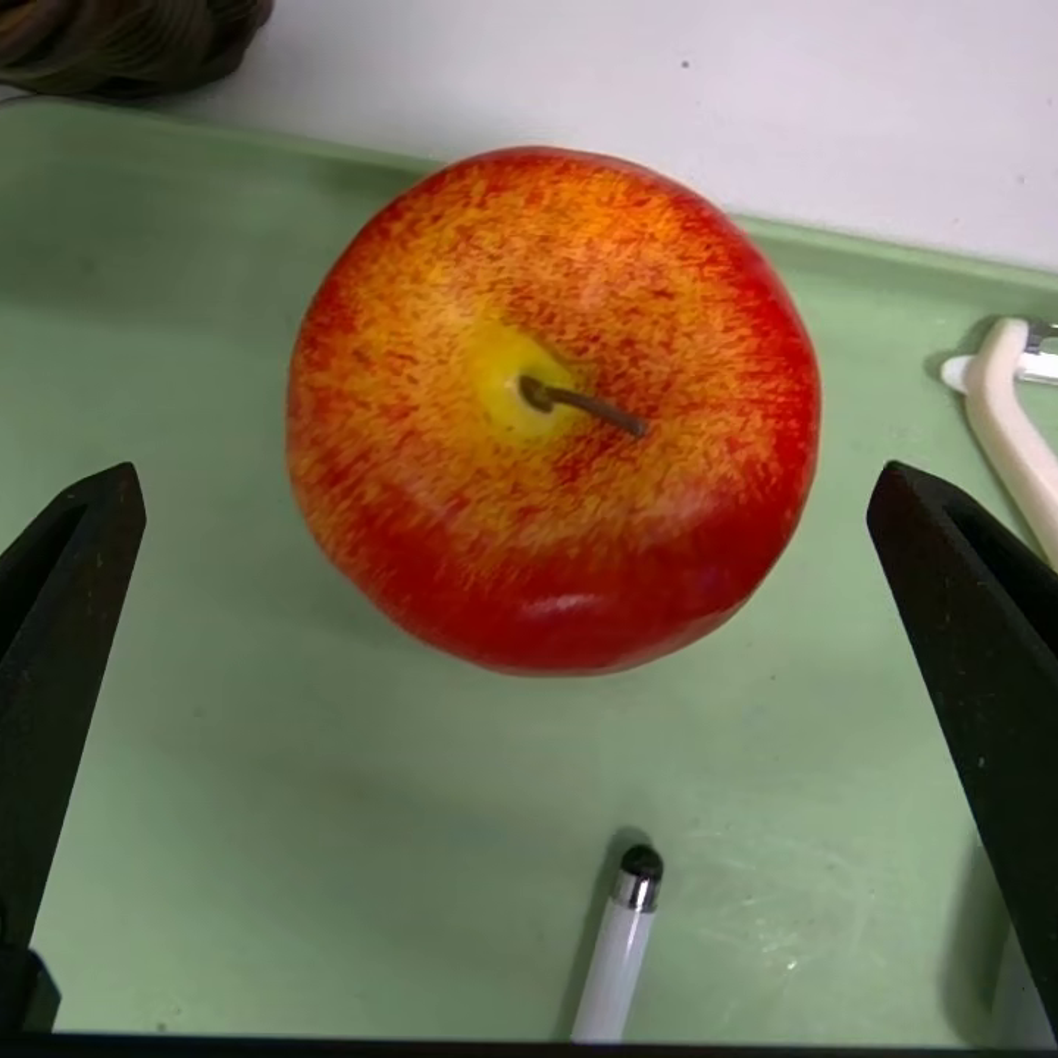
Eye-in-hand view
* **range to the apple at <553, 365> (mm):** 132
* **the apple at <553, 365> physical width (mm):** 76
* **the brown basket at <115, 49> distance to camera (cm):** 16.2
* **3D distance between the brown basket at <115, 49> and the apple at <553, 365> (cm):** 9.7
